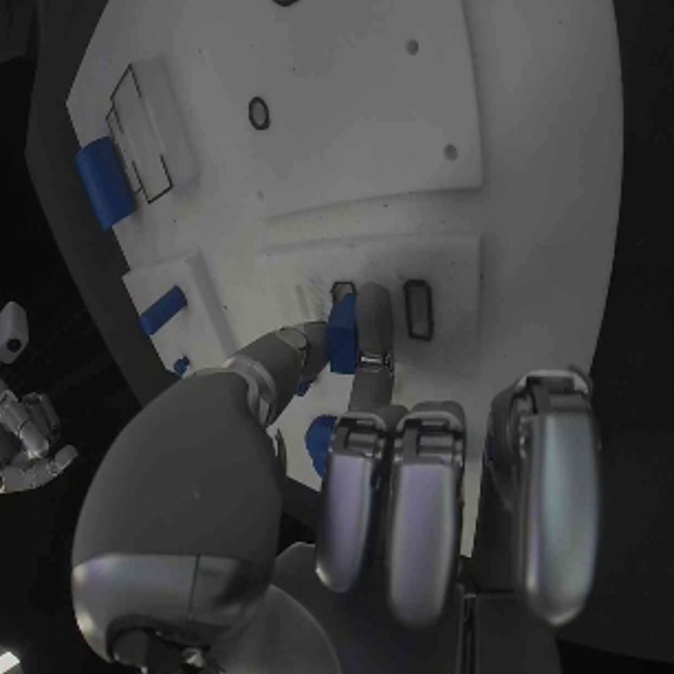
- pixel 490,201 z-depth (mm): 100
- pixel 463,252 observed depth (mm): 107
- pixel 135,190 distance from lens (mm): 188
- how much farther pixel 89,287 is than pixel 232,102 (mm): 335
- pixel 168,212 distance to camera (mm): 202
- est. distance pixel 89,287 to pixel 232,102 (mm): 542
